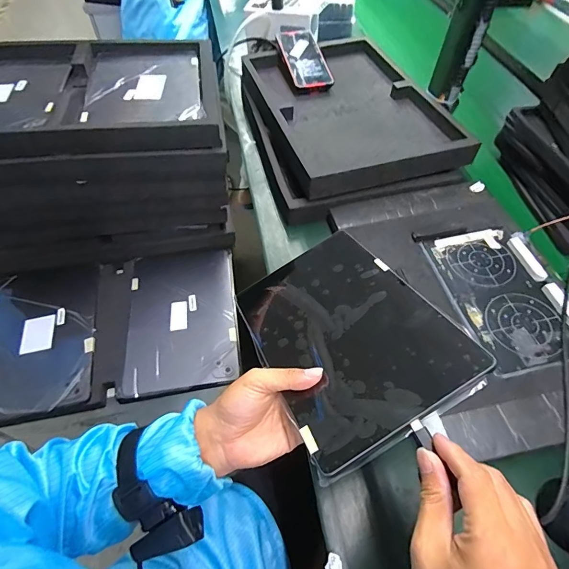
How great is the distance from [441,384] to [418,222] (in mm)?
323

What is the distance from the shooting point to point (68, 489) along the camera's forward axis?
34.7 cm

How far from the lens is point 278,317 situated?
1.403 ft

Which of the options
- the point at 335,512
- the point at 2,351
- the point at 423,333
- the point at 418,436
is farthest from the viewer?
the point at 2,351

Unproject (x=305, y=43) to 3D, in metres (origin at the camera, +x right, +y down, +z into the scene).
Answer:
(0.043, -0.480, 0.758)

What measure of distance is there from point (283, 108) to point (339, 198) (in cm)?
21.4

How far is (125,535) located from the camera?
37.7 cm

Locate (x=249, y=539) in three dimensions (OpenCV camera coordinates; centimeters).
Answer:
(-4.8, 34.4, 51.3)

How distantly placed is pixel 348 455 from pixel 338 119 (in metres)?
0.585

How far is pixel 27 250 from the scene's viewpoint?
0.607 m

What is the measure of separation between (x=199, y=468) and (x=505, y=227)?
514mm

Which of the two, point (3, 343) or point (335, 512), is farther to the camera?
point (3, 343)

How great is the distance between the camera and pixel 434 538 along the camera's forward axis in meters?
0.246

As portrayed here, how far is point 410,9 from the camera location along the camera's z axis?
176.6cm

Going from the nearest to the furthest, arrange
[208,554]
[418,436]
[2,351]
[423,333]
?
1. [418,436]
2. [423,333]
3. [208,554]
4. [2,351]

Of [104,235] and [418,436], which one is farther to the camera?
[104,235]

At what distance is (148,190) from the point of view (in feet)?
1.850

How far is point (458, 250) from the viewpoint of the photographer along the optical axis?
0.532 m

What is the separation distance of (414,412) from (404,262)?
0.885 feet

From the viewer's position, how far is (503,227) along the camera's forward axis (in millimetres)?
554

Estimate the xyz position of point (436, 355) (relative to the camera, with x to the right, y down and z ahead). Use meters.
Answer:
(0.130, 0.061, 0.326)

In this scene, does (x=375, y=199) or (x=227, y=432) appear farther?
(x=375, y=199)

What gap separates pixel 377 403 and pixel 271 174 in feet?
1.503
